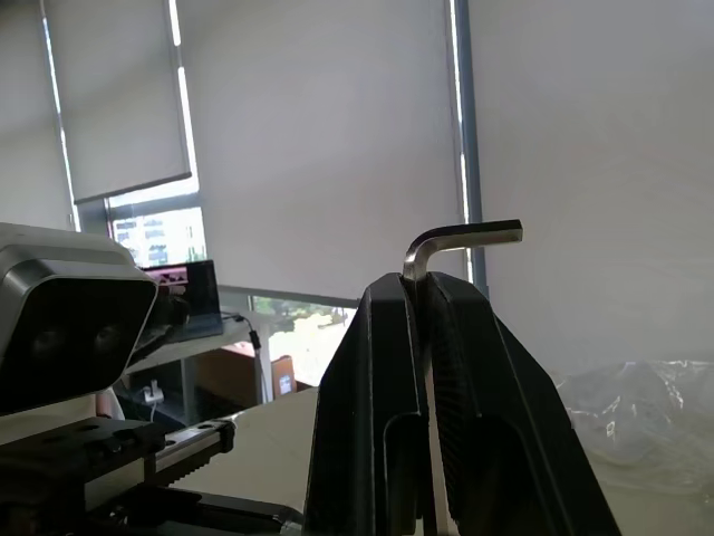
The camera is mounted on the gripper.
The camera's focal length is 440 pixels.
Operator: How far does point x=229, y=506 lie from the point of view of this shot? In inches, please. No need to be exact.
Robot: 5 in
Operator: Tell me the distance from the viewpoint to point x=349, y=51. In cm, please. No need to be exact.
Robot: 101 cm
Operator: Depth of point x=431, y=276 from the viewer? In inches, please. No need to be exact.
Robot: 4 in
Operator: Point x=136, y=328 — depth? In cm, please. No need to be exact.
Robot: 13 cm
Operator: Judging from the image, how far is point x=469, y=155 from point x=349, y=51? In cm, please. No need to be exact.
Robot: 40 cm
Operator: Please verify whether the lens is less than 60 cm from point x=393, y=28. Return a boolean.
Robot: false
